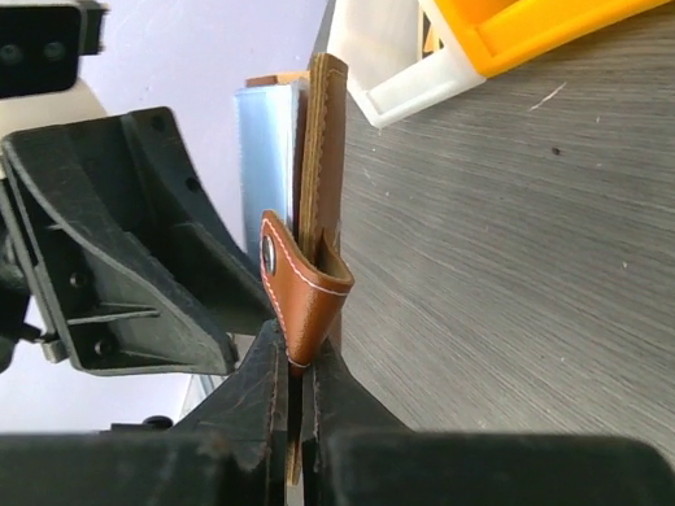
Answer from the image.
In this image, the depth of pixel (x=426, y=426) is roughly 13.8in.
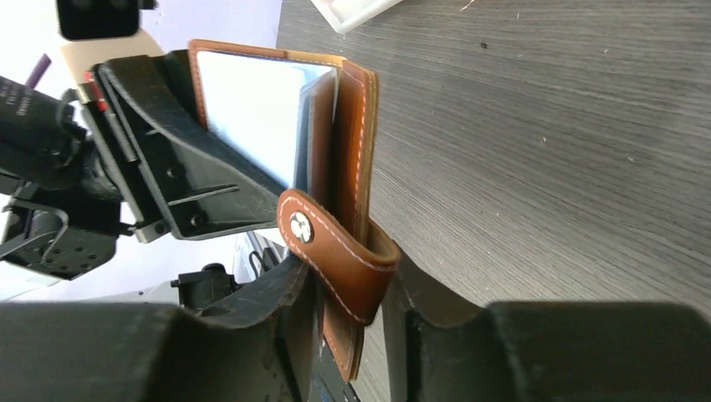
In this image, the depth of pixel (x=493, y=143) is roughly 9.1in.
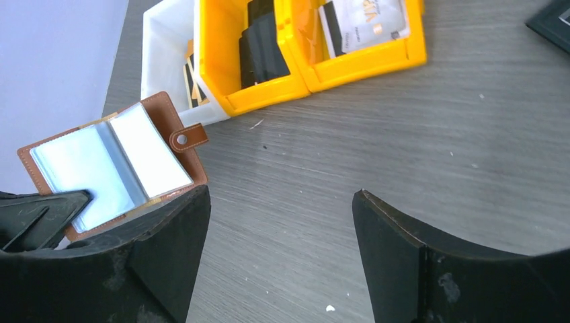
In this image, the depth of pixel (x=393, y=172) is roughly 11.7in.
